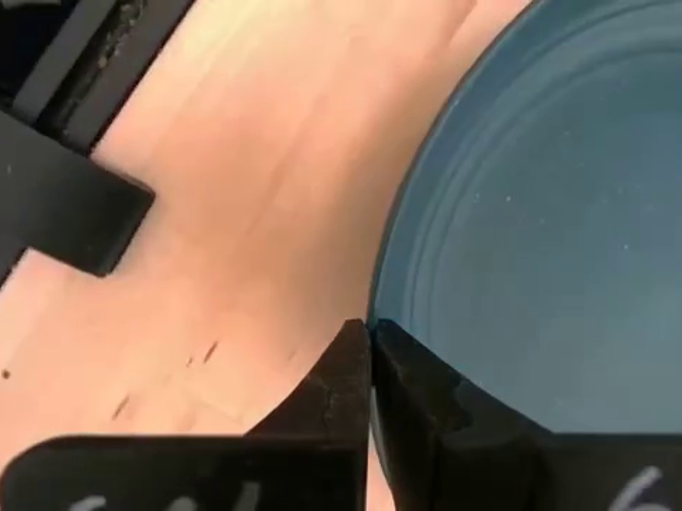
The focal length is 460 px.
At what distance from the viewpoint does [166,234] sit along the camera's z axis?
0.12m

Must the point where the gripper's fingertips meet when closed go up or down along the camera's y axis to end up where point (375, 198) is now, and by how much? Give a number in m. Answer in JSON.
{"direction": "up", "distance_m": 0.035}

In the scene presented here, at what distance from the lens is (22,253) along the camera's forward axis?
0.11m

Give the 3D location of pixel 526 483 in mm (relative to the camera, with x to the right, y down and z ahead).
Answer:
(15, 18, 37)

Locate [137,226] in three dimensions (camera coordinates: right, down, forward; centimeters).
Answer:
(-5.1, -0.7, 11.3)

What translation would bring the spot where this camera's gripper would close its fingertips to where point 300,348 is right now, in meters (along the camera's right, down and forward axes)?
(-0.020, 0.007, 0.022)

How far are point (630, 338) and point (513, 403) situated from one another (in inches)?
1.75

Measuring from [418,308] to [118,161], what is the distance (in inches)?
3.31

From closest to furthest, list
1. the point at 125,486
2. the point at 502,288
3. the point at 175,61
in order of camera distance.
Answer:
the point at 125,486 < the point at 175,61 < the point at 502,288

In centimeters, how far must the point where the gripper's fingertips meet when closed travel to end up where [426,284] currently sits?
2.2

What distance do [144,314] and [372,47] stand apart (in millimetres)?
92

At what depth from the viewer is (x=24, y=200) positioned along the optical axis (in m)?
0.10

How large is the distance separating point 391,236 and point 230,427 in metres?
0.07

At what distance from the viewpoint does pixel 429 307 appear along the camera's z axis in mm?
123

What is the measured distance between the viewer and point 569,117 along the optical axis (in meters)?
0.12

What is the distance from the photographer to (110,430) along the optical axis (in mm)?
124

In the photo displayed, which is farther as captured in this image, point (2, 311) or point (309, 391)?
point (2, 311)

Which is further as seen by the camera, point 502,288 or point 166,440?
point 502,288

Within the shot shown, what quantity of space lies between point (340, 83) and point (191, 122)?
0.04m

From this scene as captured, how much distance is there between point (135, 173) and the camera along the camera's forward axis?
0.371ft

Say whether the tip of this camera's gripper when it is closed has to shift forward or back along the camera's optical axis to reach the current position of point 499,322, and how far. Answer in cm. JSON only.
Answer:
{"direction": "forward", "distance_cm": 2.3}

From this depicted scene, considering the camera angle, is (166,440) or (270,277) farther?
(270,277)

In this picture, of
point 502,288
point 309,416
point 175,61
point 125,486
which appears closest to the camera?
point 125,486

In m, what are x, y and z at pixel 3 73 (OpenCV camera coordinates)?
(-0.077, -0.042, 0.103)

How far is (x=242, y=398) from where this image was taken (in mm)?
130

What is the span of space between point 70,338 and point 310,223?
0.07 meters

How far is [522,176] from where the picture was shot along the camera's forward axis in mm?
125
